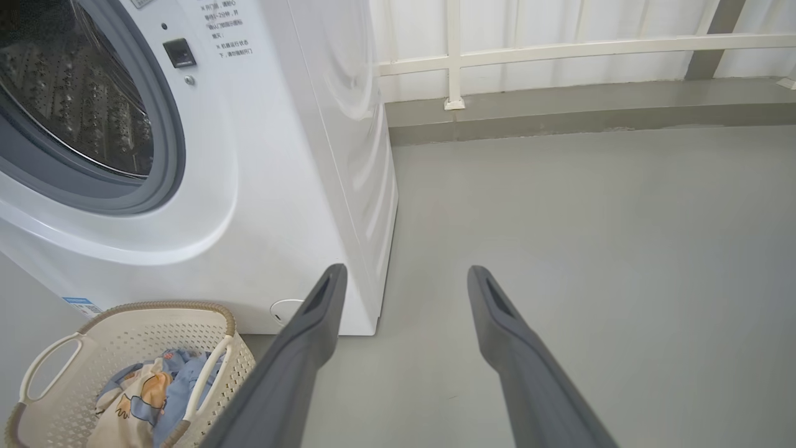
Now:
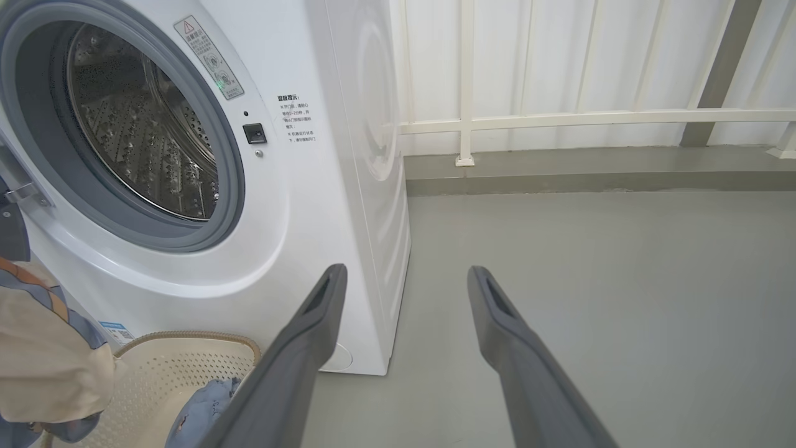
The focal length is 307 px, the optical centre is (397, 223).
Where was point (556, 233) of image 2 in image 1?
[554, 177]
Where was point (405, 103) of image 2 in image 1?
[386, 39]
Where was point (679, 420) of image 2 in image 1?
[685, 366]
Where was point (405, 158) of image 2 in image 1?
[388, 104]
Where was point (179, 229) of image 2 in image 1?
[122, 189]
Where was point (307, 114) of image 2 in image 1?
[236, 16]
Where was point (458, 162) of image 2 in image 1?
[447, 105]
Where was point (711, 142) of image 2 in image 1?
[718, 74]
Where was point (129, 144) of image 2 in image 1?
[67, 97]
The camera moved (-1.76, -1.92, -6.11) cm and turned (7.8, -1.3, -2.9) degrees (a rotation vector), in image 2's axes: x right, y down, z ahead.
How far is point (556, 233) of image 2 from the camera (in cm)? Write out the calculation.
In image 1: (554, 177)
Lens distortion: small
With the camera's turn undone = (554, 177) rotated by (-7.8, 1.3, 2.9) degrees = (562, 227)
Parallax in x = 562 - 556 = 6 px, too small to triangulate
Depth ≈ 85.0 cm
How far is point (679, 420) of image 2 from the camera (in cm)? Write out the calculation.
In image 1: (685, 366)
Lens distortion: too large to triangulate
Depth ≈ 43.4 cm
